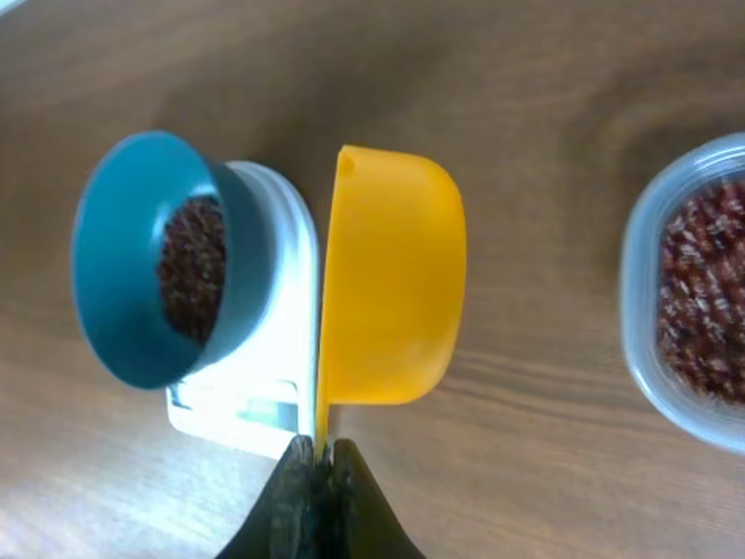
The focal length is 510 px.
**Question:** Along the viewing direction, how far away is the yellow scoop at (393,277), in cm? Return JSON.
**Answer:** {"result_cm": 9.7}

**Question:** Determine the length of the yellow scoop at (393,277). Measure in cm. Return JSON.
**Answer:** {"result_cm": 5.3}

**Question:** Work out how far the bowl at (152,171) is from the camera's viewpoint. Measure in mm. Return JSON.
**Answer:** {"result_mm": 366}

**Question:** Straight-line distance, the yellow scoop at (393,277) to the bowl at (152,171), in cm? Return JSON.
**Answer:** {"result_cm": 31.3}

